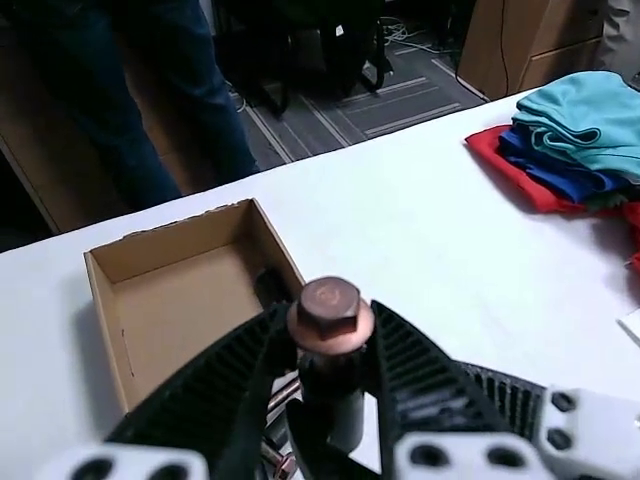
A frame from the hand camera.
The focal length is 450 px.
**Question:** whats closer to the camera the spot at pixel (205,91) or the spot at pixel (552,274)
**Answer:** the spot at pixel (552,274)

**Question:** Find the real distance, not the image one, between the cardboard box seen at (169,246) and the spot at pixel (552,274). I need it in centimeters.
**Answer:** 36.7 cm

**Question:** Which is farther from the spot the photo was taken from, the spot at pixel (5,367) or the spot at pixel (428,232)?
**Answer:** the spot at pixel (428,232)

